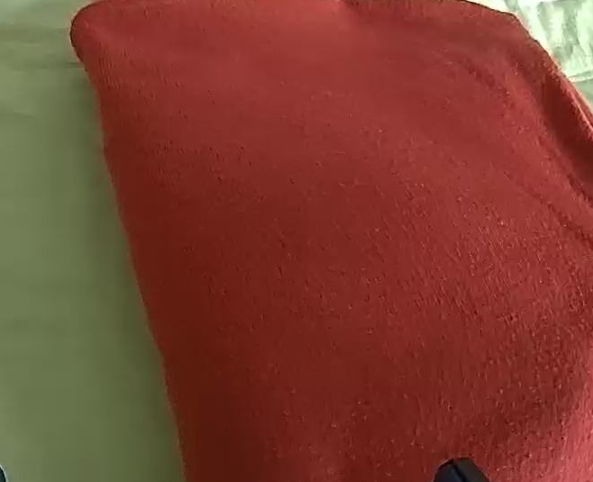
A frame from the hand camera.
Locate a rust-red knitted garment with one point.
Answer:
(393,314)
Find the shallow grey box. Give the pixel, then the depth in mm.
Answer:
no shallow grey box in this image
